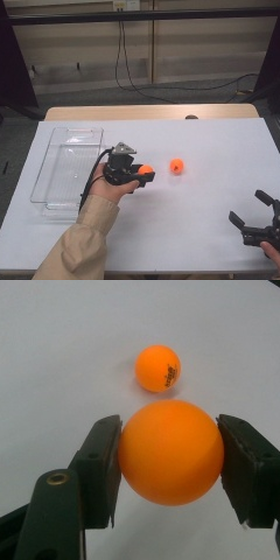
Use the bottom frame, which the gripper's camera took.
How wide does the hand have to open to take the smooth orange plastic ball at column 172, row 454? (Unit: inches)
1.4 in.
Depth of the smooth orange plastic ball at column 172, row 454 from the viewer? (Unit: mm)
71 mm.
